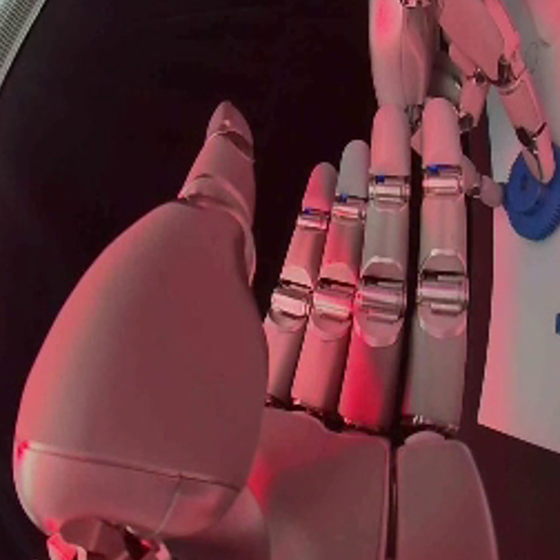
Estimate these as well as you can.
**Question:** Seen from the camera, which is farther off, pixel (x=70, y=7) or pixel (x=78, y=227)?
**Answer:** Comparing pixel (x=78, y=227) and pixel (x=70, y=7), the more distant object is pixel (x=70, y=7).

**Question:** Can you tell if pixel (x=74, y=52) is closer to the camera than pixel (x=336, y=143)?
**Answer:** No

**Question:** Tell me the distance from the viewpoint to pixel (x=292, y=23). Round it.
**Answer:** By my estimate, pixel (x=292, y=23) is 72cm from the camera.

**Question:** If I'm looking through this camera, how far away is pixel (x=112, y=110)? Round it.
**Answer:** The camera is separated from pixel (x=112, y=110) by 72cm.

